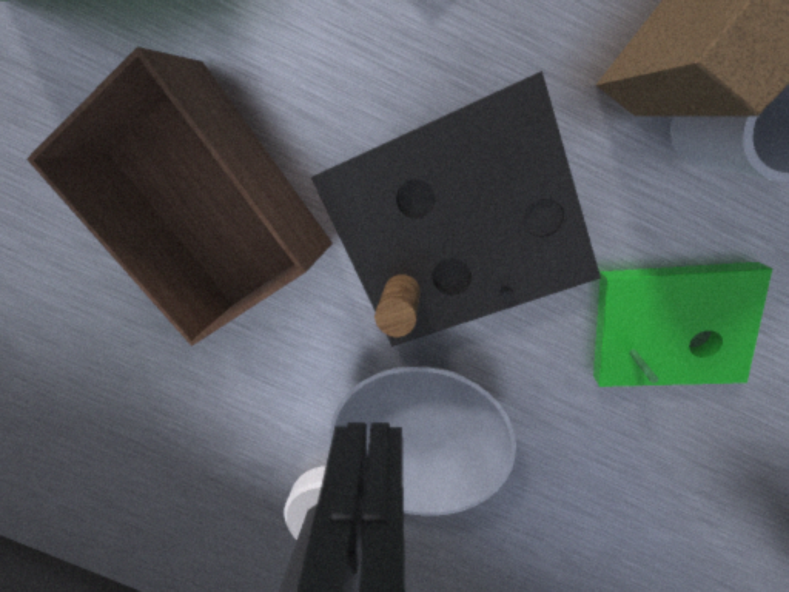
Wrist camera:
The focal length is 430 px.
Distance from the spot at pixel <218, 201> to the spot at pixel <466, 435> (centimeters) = 24.3
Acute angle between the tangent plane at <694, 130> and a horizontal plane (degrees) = 90
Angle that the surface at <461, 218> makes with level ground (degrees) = 0
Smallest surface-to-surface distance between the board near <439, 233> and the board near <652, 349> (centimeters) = 0.4
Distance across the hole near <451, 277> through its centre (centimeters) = 2.4
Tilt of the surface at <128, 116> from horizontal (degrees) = 90
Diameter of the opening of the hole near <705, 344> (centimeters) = 1.9
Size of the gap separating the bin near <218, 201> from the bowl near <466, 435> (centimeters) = 8.3
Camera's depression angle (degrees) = 67
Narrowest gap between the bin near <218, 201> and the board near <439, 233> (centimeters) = 1.1
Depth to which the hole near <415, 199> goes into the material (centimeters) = 1.0
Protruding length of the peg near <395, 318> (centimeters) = 4.0
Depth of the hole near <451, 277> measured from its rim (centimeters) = 1.0
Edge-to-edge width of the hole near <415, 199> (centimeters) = 2.3
